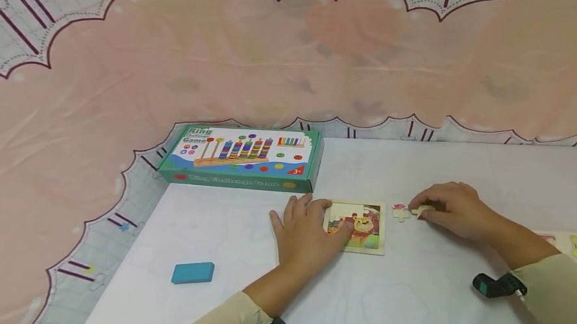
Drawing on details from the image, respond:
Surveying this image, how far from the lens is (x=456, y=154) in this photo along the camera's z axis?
60.9cm

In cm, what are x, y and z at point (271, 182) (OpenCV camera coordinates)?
(-3.1, 4.3, 60.5)

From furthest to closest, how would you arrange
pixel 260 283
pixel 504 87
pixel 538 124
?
pixel 538 124, pixel 504 87, pixel 260 283

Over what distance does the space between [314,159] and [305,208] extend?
4.74 inches

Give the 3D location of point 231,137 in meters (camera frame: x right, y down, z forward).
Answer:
(-0.119, -0.058, 0.676)

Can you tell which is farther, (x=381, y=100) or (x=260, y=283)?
(x=381, y=100)

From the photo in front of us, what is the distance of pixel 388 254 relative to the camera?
498 millimetres

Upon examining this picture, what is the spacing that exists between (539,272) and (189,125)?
69.3 centimetres

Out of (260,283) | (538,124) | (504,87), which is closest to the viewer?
(260,283)

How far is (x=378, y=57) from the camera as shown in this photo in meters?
0.493

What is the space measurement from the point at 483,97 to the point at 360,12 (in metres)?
0.289

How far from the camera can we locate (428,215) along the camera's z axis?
0.512m

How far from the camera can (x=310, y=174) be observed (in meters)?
0.597

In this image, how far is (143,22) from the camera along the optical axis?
1.718 feet

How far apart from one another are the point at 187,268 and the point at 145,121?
0.313m

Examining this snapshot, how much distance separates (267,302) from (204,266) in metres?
0.145

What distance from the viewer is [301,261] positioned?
45.7cm

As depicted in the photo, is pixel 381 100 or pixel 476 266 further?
pixel 381 100

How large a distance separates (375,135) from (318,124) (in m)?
0.127

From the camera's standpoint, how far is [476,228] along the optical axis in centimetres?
42.5

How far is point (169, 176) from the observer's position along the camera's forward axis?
664mm

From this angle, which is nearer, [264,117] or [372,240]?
[372,240]

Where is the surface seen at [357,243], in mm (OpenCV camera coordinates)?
(116, 152, 518)
